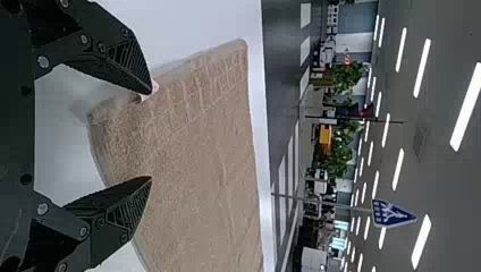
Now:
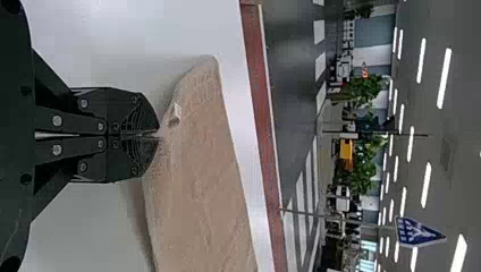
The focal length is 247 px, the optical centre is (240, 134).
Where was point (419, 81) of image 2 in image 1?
[397, 70]
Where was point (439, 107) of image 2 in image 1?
[415, 96]
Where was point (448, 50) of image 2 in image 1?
[428, 41]
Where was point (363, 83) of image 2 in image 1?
[345, 70]
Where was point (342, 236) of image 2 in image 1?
[318, 217]
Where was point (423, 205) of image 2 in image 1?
[394, 188]
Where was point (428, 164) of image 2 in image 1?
[401, 151]
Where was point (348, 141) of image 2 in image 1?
[328, 126]
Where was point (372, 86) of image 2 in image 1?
[354, 73]
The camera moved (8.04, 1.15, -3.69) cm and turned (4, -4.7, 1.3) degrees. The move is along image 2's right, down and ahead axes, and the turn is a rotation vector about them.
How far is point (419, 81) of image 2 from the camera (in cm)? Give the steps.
In image 1: (397, 70)
Lens distortion: small
Without the rotation = (397, 70) rotated by (-4, 4.7, -1.3) degrees = (423, 81)
Disparity in x = 423 - 419 = 4 px, too small to triangulate
Estimated depth ~ 717.2 cm
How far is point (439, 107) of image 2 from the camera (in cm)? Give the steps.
In image 1: (415, 96)
Lens distortion: small
Without the rotation = (415, 96) rotated by (-4, 4.7, -1.3) degrees = (445, 107)
Disparity in x = 445 - 439 = 6 px, too small to triangulate
Estimated depth ~ 528.3 cm
